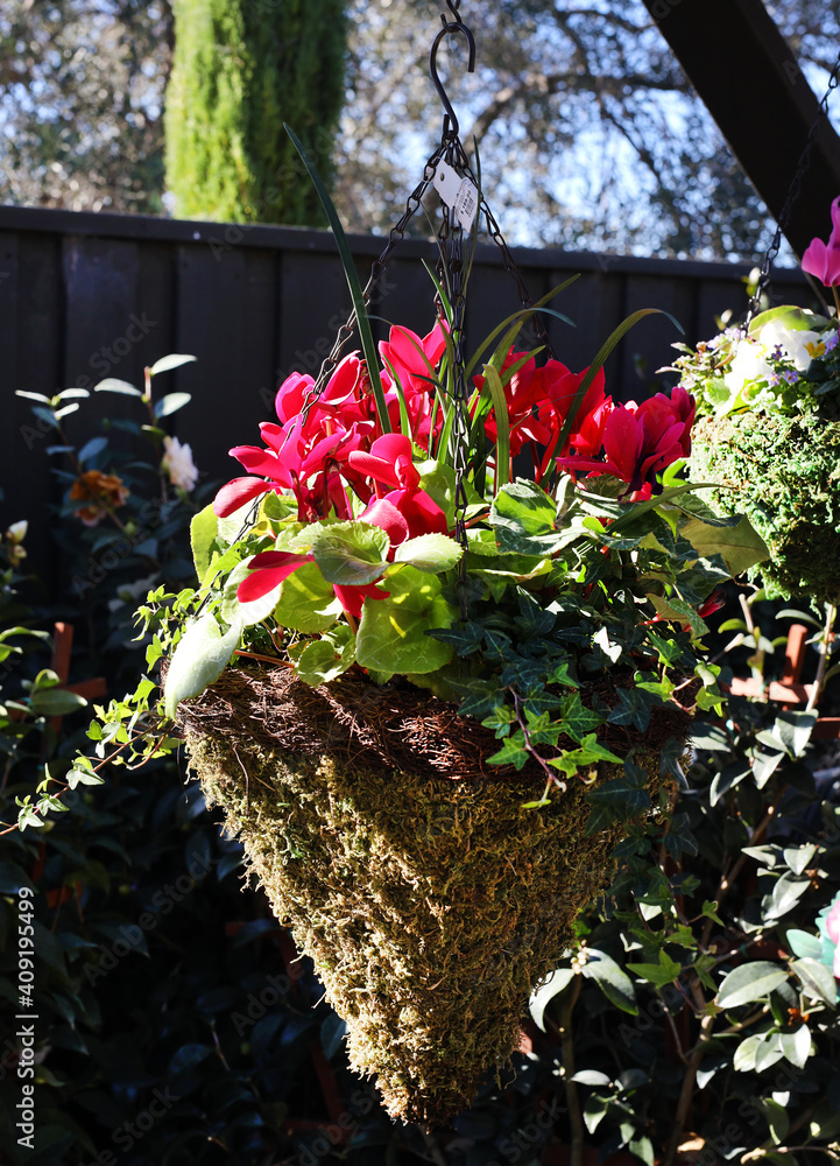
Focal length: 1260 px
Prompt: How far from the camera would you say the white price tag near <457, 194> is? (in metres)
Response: Roughly 0.882 metres

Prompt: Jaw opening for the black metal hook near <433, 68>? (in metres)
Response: Roughly 0.031 metres

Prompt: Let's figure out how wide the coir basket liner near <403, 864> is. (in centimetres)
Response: Roughly 30.9 centimetres

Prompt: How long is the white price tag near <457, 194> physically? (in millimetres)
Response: Roughly 48 millimetres

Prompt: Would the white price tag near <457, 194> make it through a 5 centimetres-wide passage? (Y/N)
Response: Y

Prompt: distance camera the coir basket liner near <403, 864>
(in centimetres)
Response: Roughly 81.8 centimetres

